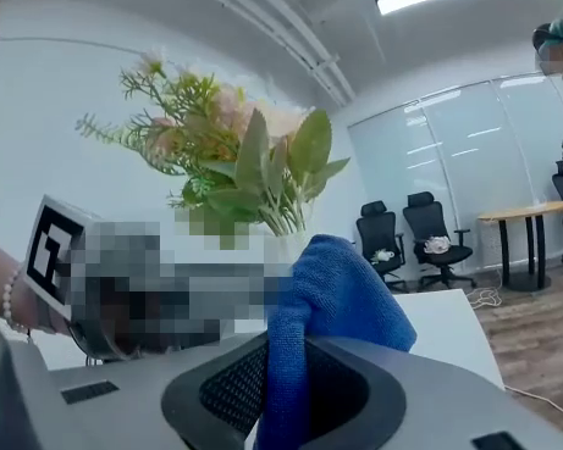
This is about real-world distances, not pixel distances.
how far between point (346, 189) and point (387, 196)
~58 cm
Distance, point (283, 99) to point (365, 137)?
~127 cm
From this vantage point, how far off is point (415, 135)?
~192 cm
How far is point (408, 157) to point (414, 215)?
~77 cm
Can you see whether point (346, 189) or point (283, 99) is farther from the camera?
point (346, 189)
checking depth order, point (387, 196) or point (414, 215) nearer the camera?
point (414, 215)
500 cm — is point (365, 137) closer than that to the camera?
yep
